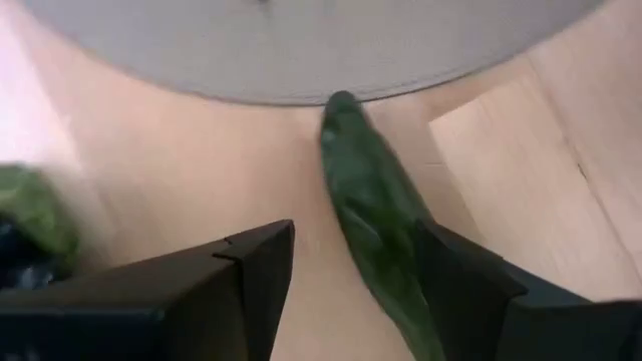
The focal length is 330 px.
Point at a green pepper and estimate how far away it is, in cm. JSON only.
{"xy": [379, 207], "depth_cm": 12.3}
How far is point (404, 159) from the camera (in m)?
0.133
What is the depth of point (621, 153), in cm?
12.6
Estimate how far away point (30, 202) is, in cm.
13.1
